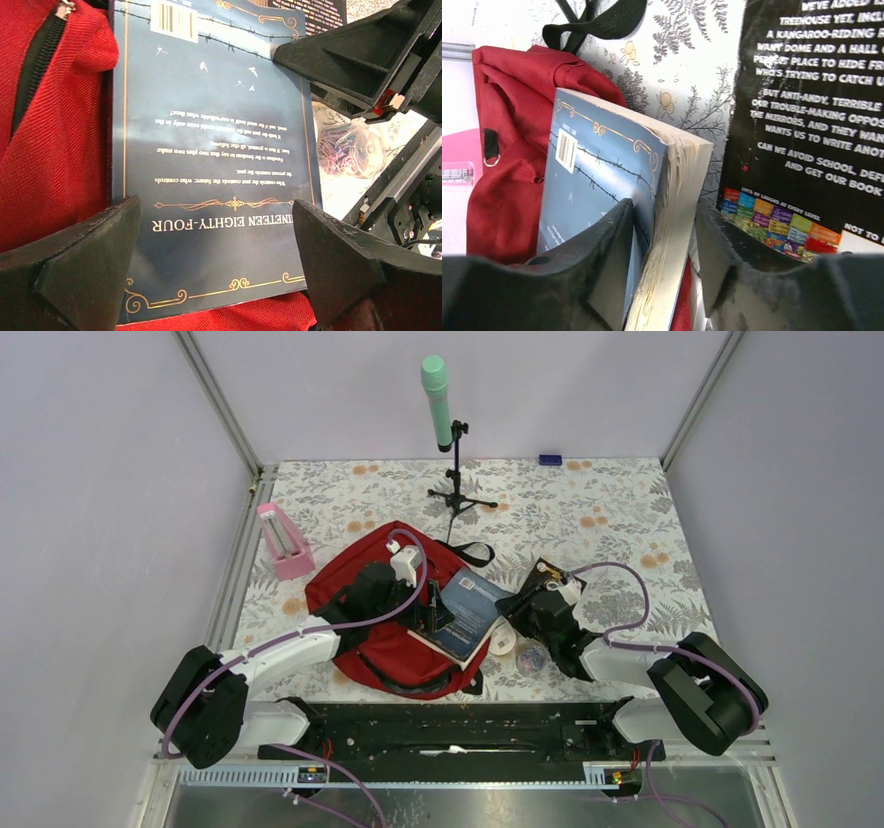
the blue book seen at (214, 124) fingertip range (cm)	5.9
